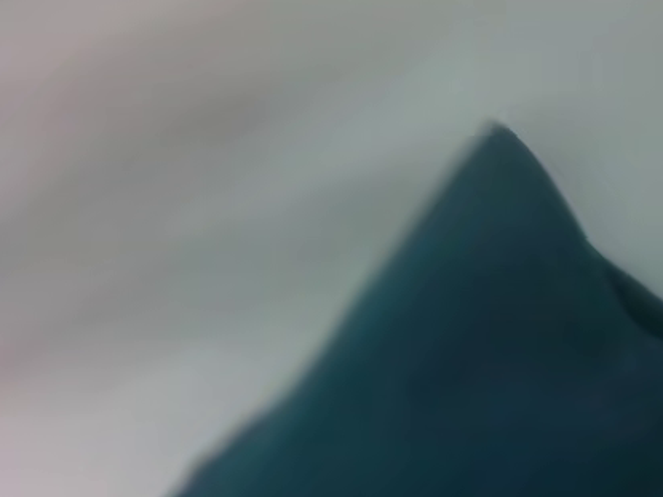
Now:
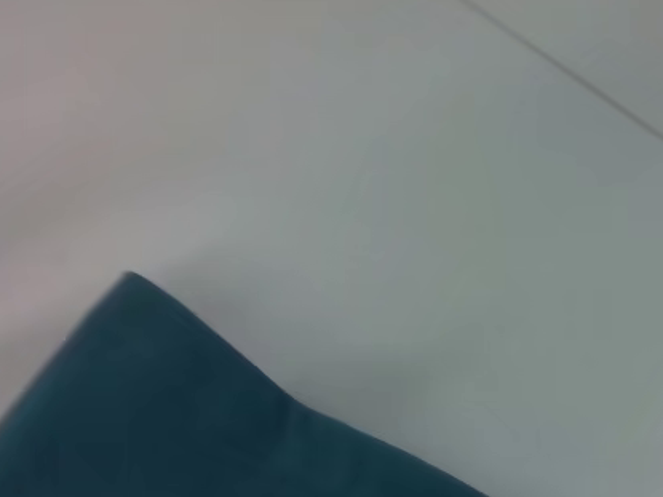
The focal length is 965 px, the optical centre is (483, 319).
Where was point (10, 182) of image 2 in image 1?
[351, 28]
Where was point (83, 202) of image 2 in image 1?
[421, 51]
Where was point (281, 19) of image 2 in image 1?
out of view
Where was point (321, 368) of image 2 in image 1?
[661, 239]
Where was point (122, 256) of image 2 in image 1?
[459, 109]
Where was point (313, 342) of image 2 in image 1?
[653, 211]
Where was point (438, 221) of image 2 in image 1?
out of view
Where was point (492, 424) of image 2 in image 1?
out of view
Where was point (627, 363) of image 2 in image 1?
out of view
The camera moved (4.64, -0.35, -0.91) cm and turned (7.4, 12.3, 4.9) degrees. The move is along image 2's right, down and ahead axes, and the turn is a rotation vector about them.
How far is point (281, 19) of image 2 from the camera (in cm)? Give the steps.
Same point in image 1: out of view, so can't triangulate
Depth by eye ≈ 47.7 cm
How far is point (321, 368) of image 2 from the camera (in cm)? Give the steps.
Same point in image 1: (661, 239)
Lens distortion: small
With the camera's turn undone = (661, 239) rotated by (-7.4, -12.3, -4.9) degrees = (450, 359)
Shift in x = 450 - 321 = 129 px
Pixels from centre = 450 - 483 = -33 px
Depth = (focal length · move right - pixels from centre · move ahead) / shift = (965 · 4.64 - (-33) · (-0.91)) / 129 = (4477.6 - 30.03) / 129 = 4447.57 / 129 = 34.5 cm
